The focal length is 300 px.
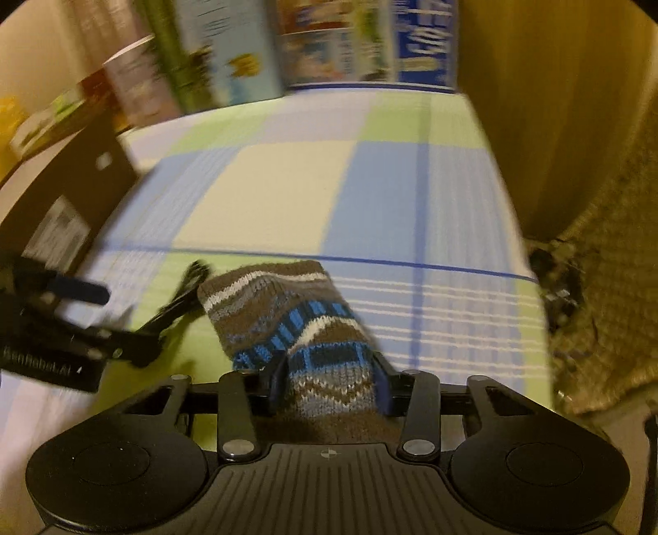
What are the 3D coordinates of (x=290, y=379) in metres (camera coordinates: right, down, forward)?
(-0.015, 0.039, 0.121)

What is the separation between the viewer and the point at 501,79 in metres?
0.42

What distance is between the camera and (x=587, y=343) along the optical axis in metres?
0.45

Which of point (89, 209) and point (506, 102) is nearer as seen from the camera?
point (89, 209)

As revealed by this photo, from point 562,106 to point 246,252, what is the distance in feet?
2.20

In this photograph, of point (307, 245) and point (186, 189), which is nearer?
point (307, 245)

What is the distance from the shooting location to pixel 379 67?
1.287 feet

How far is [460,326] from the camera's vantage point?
187mm

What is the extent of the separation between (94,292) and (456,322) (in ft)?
0.89

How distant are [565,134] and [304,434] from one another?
74.5 centimetres

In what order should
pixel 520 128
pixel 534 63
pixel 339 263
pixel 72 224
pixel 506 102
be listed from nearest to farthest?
pixel 339 263, pixel 72 224, pixel 534 63, pixel 506 102, pixel 520 128

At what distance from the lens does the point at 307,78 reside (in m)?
0.44

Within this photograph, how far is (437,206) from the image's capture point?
0.25 m

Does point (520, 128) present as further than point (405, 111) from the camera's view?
Yes

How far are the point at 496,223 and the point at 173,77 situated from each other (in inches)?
21.95

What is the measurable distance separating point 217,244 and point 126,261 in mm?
112

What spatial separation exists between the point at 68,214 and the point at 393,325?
0.36 m

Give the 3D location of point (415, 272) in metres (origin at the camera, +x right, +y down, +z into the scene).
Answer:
(0.062, -0.009, 0.216)

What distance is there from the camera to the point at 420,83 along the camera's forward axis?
1.295 ft

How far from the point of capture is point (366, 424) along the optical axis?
10.9cm

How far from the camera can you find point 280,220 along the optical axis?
0.870 ft

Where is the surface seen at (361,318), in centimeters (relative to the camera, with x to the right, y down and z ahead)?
(2.1, 2.3, 20.1)

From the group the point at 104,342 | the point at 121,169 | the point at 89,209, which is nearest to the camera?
the point at 104,342
